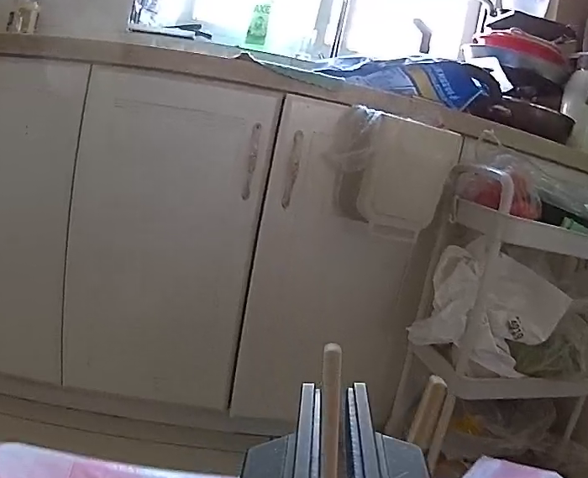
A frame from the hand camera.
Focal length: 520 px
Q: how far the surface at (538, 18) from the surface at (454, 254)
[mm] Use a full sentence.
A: The distance separating the surface at (538, 18) and the surface at (454, 254) is roughly 815 millimeters.
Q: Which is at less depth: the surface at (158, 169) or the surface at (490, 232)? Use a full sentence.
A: The surface at (158, 169) and the surface at (490, 232) differ in depth, and the closer of them is the surface at (490, 232).
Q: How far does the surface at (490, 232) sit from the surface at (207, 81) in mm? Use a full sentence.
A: The distance of the surface at (207, 81) from the surface at (490, 232) is about 564 millimeters.
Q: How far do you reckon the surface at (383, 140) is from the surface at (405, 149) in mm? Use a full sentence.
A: The surface at (383, 140) and the surface at (405, 149) sit about 40 millimeters from each other.
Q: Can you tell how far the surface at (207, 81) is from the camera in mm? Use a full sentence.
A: From where the picture was taken, the surface at (207, 81) is about 915 millimeters away.
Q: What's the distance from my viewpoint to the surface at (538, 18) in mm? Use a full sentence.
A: The z-distance from the camera to the surface at (538, 18) is 1225 millimeters.
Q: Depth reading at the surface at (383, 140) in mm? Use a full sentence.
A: The surface at (383, 140) appears at a camera distance of 835 millimeters.
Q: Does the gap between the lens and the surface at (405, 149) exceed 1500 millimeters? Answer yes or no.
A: No
